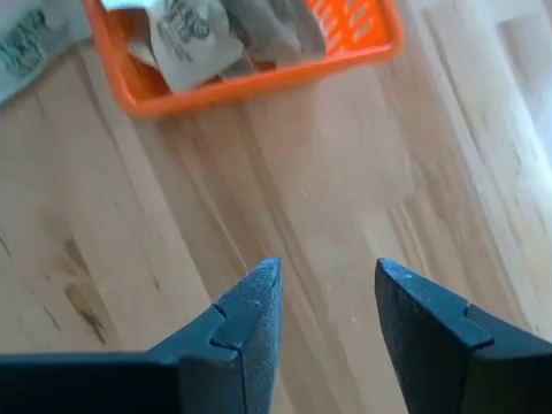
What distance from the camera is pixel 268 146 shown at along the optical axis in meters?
0.20

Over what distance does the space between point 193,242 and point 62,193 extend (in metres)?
0.06

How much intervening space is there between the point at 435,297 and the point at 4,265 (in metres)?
0.18

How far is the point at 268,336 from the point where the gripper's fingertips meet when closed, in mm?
34

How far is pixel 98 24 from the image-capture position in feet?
0.42

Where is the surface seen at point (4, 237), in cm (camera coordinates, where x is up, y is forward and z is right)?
(-1.4, 17.2, -12.1)

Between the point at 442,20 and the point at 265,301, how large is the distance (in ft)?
0.72

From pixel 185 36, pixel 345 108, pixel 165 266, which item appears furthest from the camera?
pixel 345 108

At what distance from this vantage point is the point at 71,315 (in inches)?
6.90

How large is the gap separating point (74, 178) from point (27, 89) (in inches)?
1.80

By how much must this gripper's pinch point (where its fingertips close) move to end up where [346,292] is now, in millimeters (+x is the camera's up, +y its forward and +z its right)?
(-27, 91, 22)

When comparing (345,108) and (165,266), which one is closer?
(165,266)

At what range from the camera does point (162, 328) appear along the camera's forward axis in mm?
182

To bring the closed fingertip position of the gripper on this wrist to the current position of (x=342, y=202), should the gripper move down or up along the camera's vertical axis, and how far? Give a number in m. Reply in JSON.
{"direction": "up", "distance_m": 0.021}

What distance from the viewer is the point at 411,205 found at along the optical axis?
20.9 cm

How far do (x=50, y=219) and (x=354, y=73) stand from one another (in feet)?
0.56

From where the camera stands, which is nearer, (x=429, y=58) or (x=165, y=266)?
(x=165, y=266)

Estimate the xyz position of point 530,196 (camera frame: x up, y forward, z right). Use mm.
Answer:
(7, 224, 160)

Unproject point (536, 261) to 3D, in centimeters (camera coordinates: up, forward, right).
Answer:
(-3.4, 22.3, 16.3)

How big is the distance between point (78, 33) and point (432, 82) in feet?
0.62

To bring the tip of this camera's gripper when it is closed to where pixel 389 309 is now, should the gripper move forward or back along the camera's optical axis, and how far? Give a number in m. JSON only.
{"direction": "back", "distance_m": 0.017}

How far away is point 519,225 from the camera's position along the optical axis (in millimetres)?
222

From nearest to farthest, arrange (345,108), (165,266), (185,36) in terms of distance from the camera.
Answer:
(185,36), (165,266), (345,108)

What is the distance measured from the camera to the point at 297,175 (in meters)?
0.20

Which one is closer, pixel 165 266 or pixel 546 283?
pixel 165 266

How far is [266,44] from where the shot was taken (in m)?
0.18

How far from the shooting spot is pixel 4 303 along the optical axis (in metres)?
0.17
